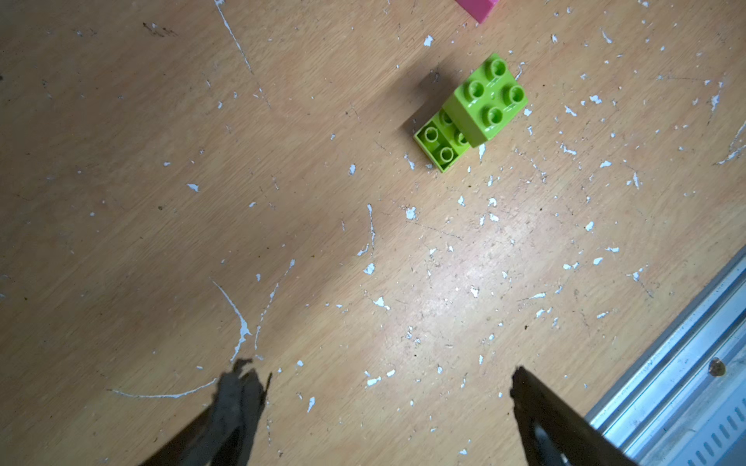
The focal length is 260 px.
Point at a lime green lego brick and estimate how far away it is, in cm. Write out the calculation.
Location: (485, 102)
Endpoints: (466, 80), (506, 123)
Size in the image = √((506 − 466)² + (123 − 80)²) = 59 px
Physical size ≈ 3.0 cm
Depth = focal length × physical size / size in the image = 260 × 3.0 / 59 = 13.2 cm
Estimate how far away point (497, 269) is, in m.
0.211
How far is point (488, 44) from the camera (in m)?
0.197
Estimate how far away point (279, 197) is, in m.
0.185
